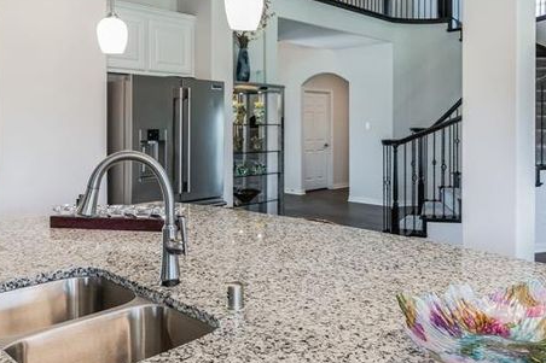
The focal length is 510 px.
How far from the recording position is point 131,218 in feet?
7.21

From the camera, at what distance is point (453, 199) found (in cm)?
483

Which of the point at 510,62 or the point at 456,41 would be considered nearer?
the point at 510,62

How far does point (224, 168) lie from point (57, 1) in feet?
6.46

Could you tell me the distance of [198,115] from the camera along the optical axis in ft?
15.1

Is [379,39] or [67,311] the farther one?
[379,39]

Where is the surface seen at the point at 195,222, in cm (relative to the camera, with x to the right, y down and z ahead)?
(-34, 18, 237)

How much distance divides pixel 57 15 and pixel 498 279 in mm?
3639

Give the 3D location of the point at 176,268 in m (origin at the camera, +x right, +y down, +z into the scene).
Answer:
(-0.26, 0.23, 1.46)

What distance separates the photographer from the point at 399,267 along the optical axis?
5.11ft

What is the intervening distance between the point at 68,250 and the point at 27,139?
2.17 m

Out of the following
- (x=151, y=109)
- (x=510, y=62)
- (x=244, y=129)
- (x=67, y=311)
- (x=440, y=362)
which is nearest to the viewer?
(x=440, y=362)

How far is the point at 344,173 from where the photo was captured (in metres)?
10.5

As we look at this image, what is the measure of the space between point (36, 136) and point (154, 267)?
260 centimetres

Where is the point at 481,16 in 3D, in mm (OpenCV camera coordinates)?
(1273, -1009, 2964)

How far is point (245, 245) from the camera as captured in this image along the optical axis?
6.22 ft

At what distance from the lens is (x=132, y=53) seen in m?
4.43

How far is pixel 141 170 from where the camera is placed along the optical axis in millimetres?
4223

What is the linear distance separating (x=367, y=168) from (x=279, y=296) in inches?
273

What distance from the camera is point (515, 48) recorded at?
284cm

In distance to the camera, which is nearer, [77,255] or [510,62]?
[77,255]

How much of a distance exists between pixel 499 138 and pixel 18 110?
3.22 m

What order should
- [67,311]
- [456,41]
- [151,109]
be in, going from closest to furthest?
[67,311] < [151,109] < [456,41]
